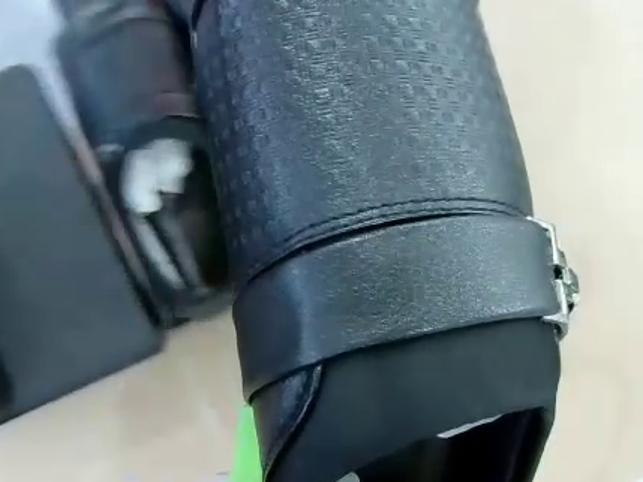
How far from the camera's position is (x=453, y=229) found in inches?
3.93

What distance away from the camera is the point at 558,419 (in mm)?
510

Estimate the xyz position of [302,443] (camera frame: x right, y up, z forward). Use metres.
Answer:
(-0.003, -0.037, 0.095)

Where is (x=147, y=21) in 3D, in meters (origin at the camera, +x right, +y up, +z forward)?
(-0.119, 0.158, 0.351)

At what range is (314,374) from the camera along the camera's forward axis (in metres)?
0.10

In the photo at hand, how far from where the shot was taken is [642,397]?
53.4cm

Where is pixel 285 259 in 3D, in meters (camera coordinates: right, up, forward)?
(-0.007, -0.004, 0.103)

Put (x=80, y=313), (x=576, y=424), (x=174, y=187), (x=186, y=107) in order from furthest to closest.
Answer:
(x=576, y=424)
(x=80, y=313)
(x=174, y=187)
(x=186, y=107)

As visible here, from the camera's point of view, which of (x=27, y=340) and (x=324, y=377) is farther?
(x=27, y=340)

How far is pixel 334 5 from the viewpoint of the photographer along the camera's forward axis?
0.11 meters

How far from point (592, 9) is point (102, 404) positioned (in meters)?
0.75

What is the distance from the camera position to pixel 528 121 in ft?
1.87

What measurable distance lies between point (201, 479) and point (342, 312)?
409 mm

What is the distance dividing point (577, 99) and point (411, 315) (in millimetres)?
605

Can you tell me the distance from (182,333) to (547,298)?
1.319 ft

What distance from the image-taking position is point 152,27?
35.0 cm

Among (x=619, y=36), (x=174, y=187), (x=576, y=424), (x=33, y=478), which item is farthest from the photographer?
(x=619, y=36)

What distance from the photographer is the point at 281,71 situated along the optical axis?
10.9cm

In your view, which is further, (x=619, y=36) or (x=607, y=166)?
(x=619, y=36)

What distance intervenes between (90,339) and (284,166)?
1.105ft

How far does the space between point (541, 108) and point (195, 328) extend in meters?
0.44

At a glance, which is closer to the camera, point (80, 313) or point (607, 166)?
point (80, 313)

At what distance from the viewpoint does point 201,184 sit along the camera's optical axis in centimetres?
36.2
